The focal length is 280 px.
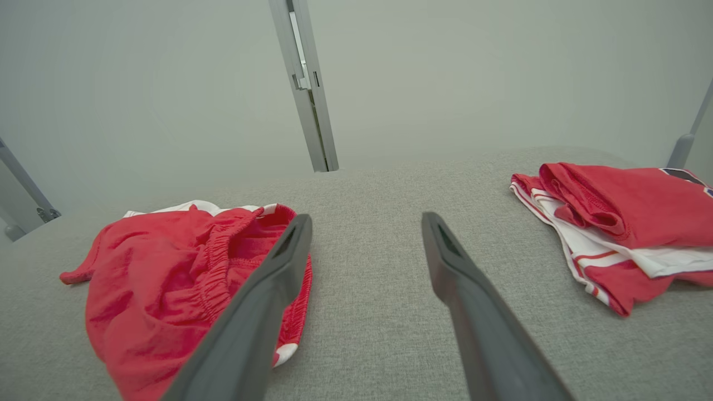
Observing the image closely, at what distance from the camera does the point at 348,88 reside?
685 mm

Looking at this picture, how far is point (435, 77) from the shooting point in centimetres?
66.1

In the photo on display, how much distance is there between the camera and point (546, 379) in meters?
0.05

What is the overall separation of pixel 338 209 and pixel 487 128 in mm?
551

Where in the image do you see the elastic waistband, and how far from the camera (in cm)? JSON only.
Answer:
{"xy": [222, 262], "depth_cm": 22.0}

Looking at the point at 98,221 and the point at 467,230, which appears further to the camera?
the point at 98,221

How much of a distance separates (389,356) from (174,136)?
2.784 ft

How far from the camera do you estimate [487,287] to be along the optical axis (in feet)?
0.24

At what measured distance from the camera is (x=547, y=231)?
267 mm

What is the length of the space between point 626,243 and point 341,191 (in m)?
0.30

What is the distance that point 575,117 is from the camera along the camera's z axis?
0.69 metres

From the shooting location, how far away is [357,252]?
277 mm

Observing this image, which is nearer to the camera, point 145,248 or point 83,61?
point 145,248

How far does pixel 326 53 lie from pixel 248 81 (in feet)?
0.69

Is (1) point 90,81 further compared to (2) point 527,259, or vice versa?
(1) point 90,81

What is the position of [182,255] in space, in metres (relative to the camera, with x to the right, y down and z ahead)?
(-0.142, 0.046, 0.221)

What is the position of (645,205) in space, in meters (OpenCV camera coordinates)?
(0.265, 0.006, 0.243)

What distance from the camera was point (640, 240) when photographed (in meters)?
0.22
